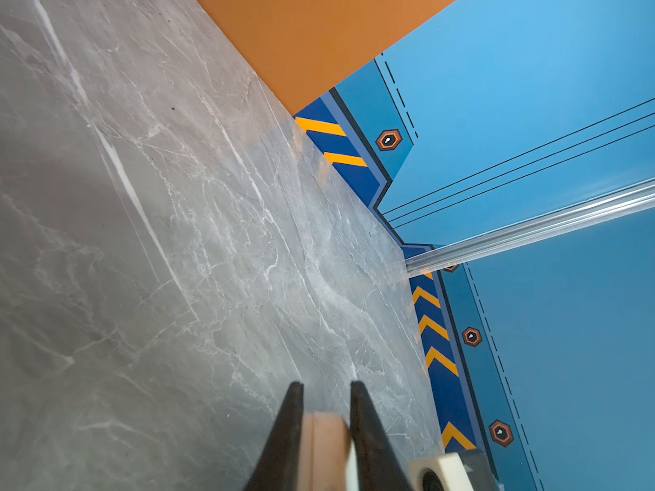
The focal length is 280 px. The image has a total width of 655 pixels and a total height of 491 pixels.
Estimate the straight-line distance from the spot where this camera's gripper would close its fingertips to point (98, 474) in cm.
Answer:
12.3

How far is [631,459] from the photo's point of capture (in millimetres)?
508

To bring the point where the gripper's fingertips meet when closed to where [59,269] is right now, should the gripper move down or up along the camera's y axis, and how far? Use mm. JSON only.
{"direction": "up", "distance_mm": 38}

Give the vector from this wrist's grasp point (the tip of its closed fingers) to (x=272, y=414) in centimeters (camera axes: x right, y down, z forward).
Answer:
(-4.4, 8.0, 13.2)

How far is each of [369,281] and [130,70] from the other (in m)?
0.41

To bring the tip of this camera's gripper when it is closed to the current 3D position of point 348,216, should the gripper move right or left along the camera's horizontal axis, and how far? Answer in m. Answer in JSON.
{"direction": "right", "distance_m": 0.041}

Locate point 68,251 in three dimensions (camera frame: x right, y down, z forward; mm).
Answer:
(-135, 3, 144)

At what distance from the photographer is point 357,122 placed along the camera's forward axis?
45.2 centimetres

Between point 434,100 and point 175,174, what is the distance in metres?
0.40

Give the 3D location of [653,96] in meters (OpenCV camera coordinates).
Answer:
(0.537, -0.229, 0.449)

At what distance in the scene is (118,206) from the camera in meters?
0.17

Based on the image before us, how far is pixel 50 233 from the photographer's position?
0.460 ft

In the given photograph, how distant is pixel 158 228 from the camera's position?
7.46 inches

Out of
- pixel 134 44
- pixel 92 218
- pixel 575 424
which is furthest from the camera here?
pixel 575 424

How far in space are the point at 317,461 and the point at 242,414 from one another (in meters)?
0.16

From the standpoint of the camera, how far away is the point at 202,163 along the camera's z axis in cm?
24.2

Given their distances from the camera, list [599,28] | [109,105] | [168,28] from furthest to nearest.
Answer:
1. [599,28]
2. [168,28]
3. [109,105]

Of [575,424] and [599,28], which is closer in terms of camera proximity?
[599,28]

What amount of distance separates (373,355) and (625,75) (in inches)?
21.87

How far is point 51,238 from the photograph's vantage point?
140 mm

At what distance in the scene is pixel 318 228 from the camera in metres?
0.39

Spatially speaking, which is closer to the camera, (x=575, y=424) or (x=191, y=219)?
(x=191, y=219)

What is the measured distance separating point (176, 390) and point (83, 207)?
0.374 ft

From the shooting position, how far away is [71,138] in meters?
0.16

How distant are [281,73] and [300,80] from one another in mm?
27

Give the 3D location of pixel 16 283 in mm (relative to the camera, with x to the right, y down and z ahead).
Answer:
(-141, 16, 125)
